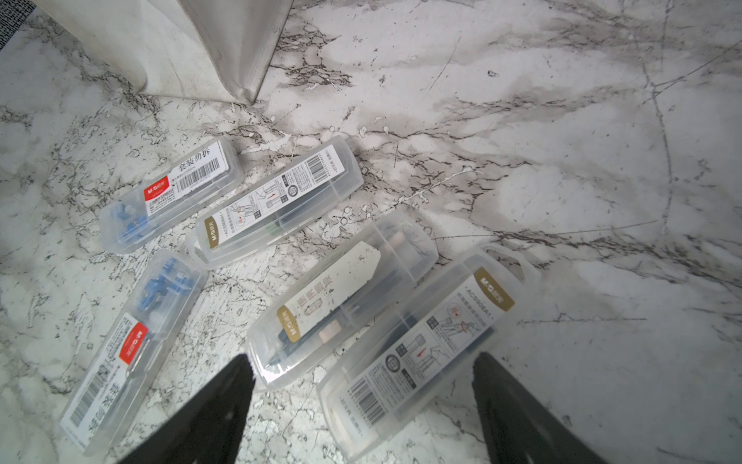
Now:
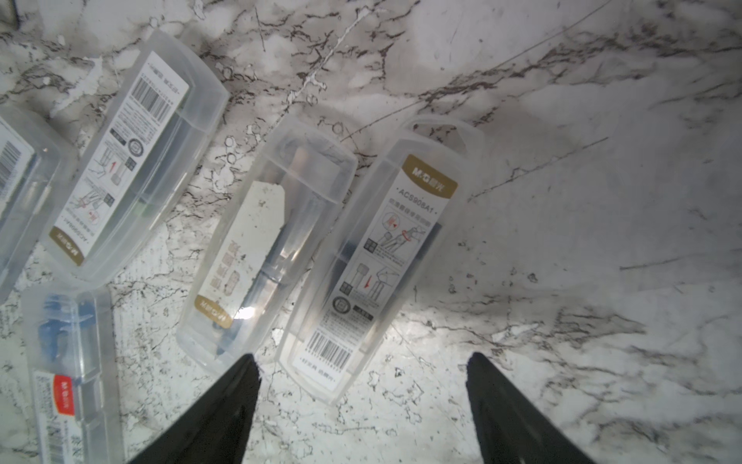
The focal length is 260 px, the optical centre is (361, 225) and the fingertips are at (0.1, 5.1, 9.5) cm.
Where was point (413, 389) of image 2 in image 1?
out of view
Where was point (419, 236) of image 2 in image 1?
[474, 331]
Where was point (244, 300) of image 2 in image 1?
[316, 324]
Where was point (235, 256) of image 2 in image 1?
[325, 287]
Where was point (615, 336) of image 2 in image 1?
out of view
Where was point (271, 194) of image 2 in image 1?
[370, 254]
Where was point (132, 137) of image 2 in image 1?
[294, 184]
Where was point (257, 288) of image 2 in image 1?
[331, 319]
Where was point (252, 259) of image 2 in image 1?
[337, 295]
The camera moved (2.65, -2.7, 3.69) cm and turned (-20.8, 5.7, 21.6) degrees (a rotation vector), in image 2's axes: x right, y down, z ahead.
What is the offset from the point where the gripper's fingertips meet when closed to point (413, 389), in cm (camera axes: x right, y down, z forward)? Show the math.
Match in image 1: out of view, so can't triangulate
Depth ≈ 14.3 cm
Right of the camera ≈ 2.8 cm
Down from the camera ≈ 8.4 cm
Offset = (right, down, depth) - fingertips = (2.8, 8.4, 14.3) - (0.1, 5.1, 9.5) = (2.7, 3.3, 4.8) cm
Would closing now pinch that exact spot? no
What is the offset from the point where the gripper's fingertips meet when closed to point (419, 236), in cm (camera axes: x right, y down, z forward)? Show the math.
Match in image 1: (474, 331)
Lens distortion: small, but non-square pixels can throw off triangulation
Depth ≈ 11.5 cm
Right of the camera = (x - centre x) · depth / focal length = (419 - 361) · 11.5 / 260 = 2.6 cm
Down from the camera = (y - centre y) · depth / focal length = (236 - 225) · 11.5 / 260 = 0.5 cm
Offset = (right, down, depth) - fingertips = (2.6, 0.5, 11.5) - (0.1, 5.1, 9.5) = (2.5, -4.6, 2.0) cm
Would closing now pinch that exact spot? no
